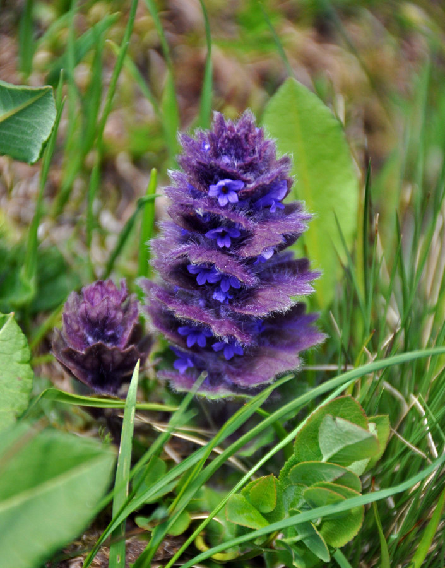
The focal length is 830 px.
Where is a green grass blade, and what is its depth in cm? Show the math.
Pixel: (43, 179)
Edge pixels: (26, 279), (62, 73)
Apparent size = sqrt((62 - 26)^2 + (279 - 73)^2) = 209 px
Real size ≈ 6.2 cm
Depth = focal length * real size / apparent size = 830 * 6.2 / 209 = 24.6 cm
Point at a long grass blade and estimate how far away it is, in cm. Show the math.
Pixel: (148, 227)
Edge pixels: (141, 275), (154, 168)
Apparent size = sqrt((154 - 141)^2 + (275 - 168)^2) = 108 px
Real size ≈ 3.2 cm
Depth = focal length * real size / apparent size = 830 * 3.2 / 108 = 24.6 cm
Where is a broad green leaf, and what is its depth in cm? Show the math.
Pixel: (317, 177)
Edge pixels: (295, 80), (329, 303)
Apparent size = sqrt((329 - 295)^2 + (303 - 80)^2) = 226 px
Real size ≈ 7.3 cm
Depth = focal length * real size / apparent size = 830 * 7.3 / 226 = 26.8 cm
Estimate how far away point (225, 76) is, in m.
0.337
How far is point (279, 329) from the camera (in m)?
0.223
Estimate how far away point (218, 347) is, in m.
0.216
